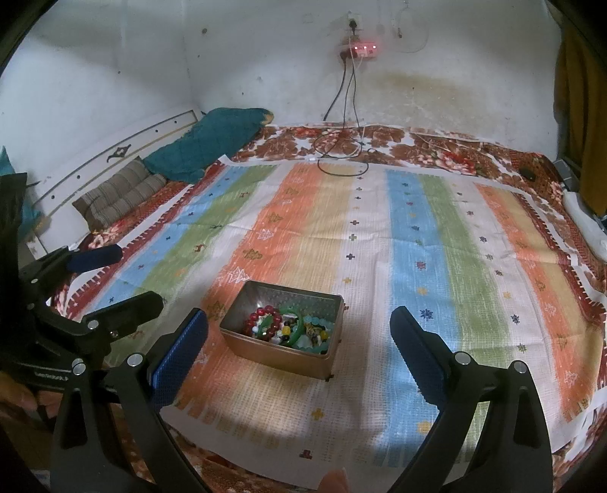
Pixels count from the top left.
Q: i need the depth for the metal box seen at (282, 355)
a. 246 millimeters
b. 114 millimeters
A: a.
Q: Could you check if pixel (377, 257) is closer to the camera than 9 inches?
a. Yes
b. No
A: b.
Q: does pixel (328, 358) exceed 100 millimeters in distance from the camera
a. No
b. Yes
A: b.
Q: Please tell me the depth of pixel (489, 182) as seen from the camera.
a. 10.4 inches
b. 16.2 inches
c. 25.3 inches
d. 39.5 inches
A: c.
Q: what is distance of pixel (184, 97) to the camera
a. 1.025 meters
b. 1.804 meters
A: a.
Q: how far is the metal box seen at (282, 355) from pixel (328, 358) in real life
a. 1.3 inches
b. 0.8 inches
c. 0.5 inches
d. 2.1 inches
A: d.
